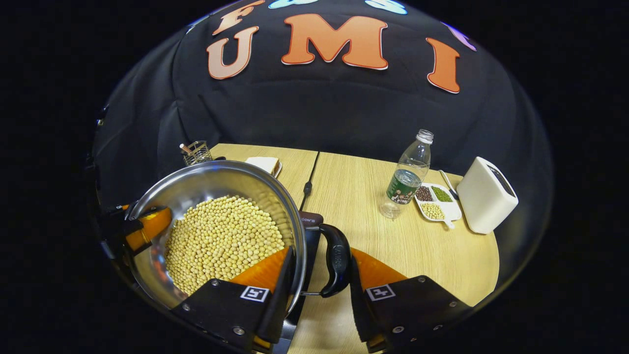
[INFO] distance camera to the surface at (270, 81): 44.6 cm
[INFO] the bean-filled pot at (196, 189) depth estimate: 21.5 cm
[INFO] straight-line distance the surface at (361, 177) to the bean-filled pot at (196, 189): 43.4 cm
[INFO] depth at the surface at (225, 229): 20.0 cm
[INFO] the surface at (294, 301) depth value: 8.8 cm
